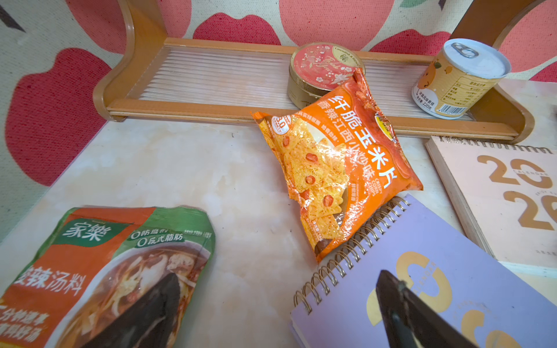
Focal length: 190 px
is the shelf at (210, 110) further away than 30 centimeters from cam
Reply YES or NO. NO
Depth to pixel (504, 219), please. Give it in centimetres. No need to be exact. Around 18 centimeters.
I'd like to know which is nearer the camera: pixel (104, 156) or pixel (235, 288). Pixel (235, 288) is closest.
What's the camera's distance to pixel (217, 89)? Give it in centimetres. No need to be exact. 28 centimeters.
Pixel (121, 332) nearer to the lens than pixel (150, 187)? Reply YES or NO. YES
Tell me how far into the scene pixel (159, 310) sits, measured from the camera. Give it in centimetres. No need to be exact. Its depth is about 8 centimeters.
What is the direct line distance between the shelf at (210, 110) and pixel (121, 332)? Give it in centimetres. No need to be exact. Roughly 20 centimeters.
